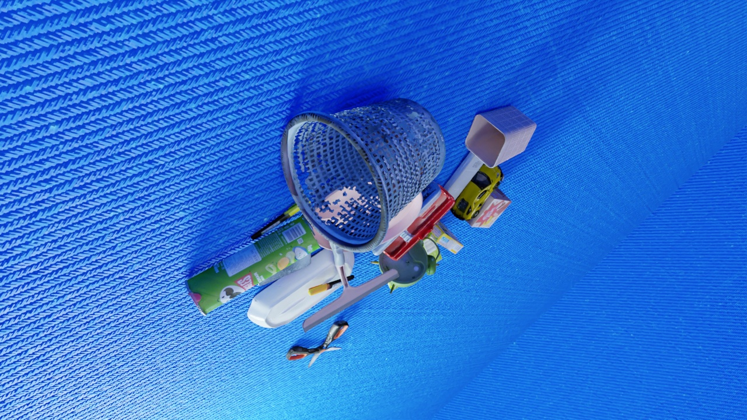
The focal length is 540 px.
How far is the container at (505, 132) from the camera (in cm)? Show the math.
Endpoints: (518, 109), (479, 159)
Real span: about 13.3 cm
Span in the image = sqrt((518 - 479)^2 + (159 - 109)^2) = 63 px
Distance from the camera = focal length * real span / span in the image = 540 * 13.3 / 63 = 114.0 cm
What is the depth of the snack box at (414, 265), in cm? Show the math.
Endpoints: (381, 271), (439, 248)
Real span: about 15.7 cm
Span in the image = sqrt((439 - 381)^2 + (271 - 248)^2) = 62 px
Distance from the camera = focal length * real span / span in the image = 540 * 15.7 / 62 = 136.7 cm
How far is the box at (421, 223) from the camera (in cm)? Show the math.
Endpoints: (445, 189), (387, 256)
Real span: about 19.4 cm
Span in the image = sqrt((445 - 387)^2 + (256 - 189)^2) = 89 px
Distance from the camera = focal length * real span / span in the image = 540 * 19.4 / 89 = 117.7 cm
